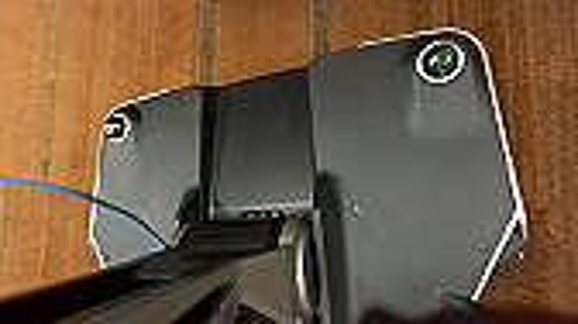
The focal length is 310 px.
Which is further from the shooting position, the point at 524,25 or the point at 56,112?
the point at 56,112

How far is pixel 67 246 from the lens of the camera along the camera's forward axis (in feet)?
3.17

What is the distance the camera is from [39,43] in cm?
109.6

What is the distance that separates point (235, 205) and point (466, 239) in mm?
322

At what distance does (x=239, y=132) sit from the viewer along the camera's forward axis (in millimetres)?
520

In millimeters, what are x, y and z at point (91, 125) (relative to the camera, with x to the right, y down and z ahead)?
(-618, -114, 975)

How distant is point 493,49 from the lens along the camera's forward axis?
2.051 feet

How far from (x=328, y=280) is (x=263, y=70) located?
564 millimetres

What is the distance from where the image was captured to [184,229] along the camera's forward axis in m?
0.37

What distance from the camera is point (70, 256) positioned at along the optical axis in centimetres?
95.9

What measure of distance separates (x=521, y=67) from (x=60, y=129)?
127.9cm

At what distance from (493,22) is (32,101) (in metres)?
1.39

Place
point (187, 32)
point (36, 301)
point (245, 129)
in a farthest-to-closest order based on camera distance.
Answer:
point (187, 32) > point (245, 129) > point (36, 301)

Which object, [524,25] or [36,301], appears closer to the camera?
[36,301]

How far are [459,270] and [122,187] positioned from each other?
20.89 inches

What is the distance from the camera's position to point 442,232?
36.5 centimetres

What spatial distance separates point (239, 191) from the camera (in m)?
0.50

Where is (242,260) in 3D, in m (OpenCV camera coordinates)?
(-0.039, 0.083, 0.263)

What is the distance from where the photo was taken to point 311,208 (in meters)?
0.44

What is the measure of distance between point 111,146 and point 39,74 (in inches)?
31.26

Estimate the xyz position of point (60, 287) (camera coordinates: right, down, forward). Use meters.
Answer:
(-0.145, 0.080, 0.198)

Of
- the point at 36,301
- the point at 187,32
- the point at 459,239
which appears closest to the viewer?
the point at 36,301

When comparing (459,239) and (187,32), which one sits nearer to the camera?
(459,239)
